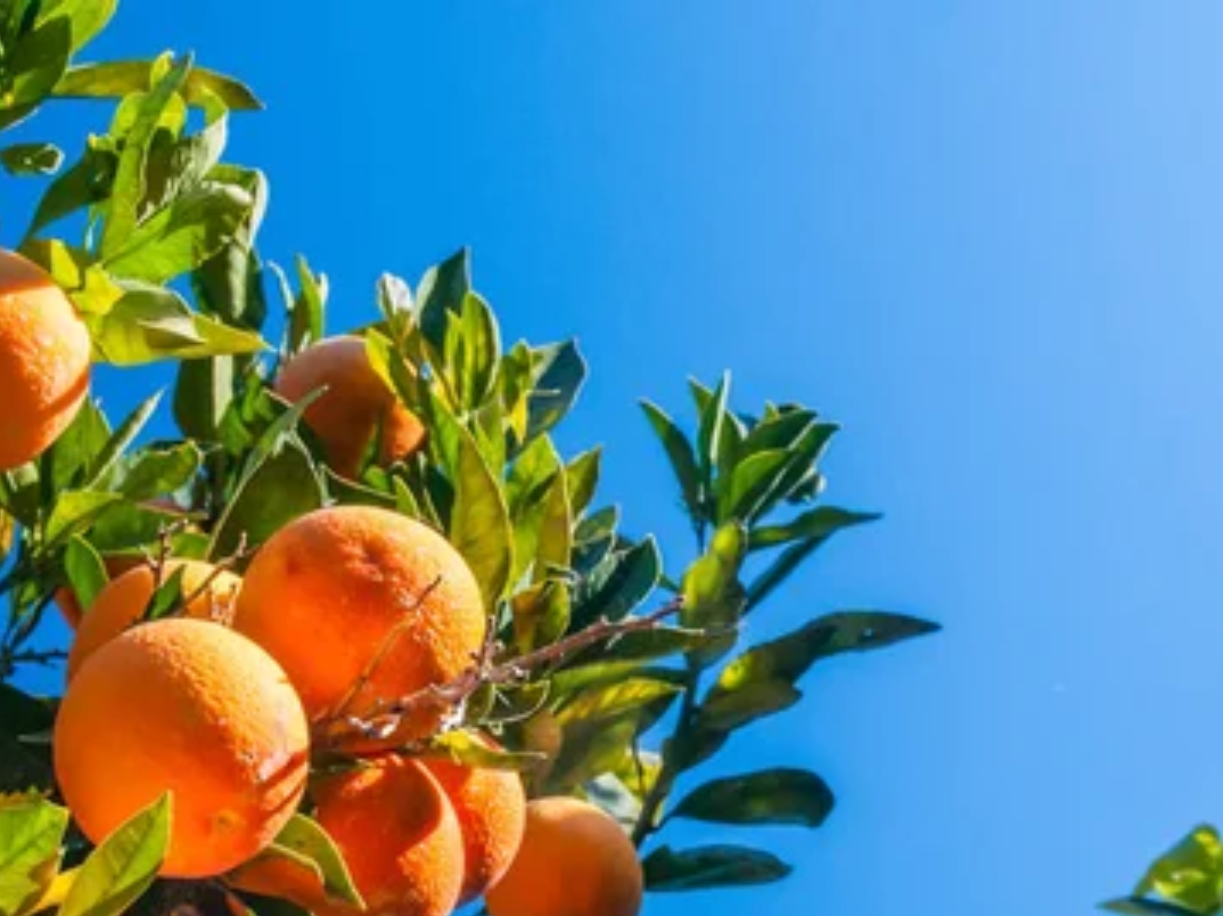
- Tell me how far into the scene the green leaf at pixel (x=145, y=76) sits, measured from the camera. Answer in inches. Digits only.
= 33.1
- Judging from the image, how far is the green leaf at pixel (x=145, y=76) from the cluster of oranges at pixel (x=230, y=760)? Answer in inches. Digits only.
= 12.5
